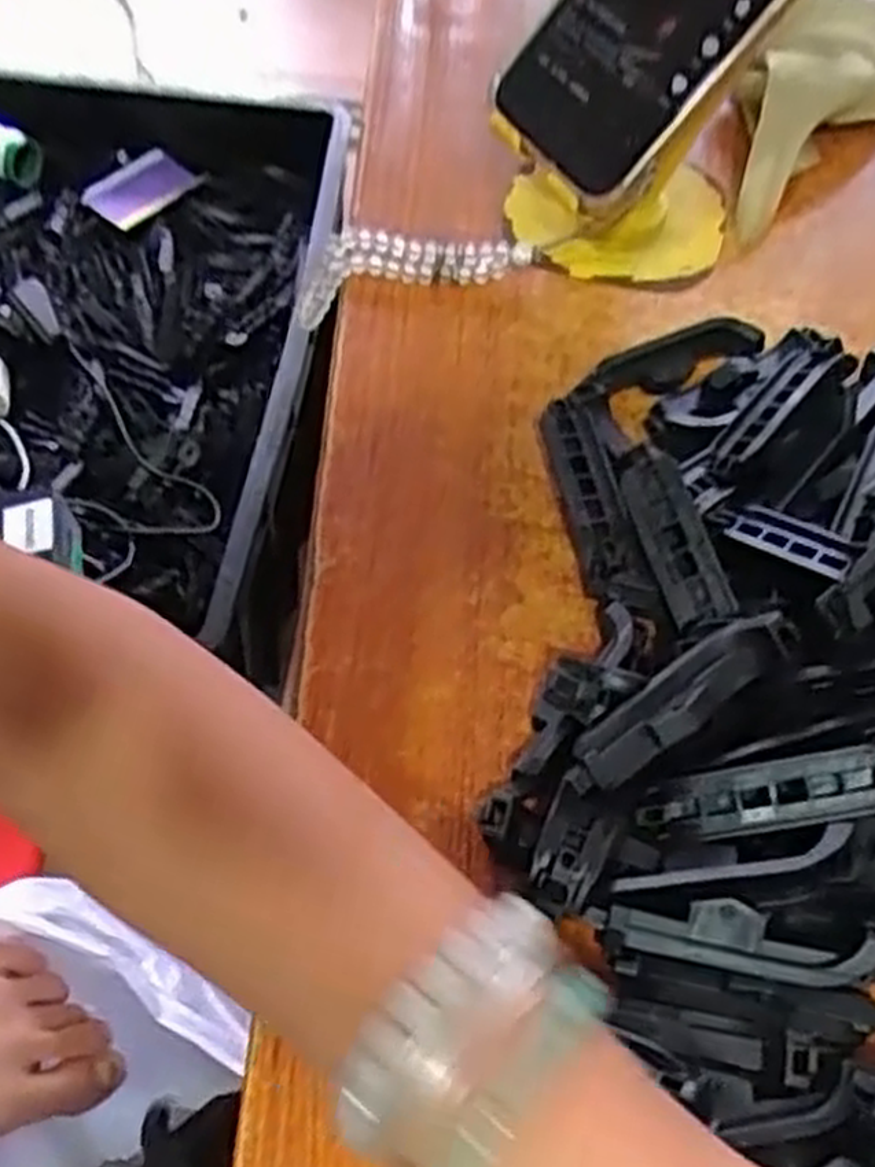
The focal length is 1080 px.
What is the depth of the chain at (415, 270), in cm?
44.2
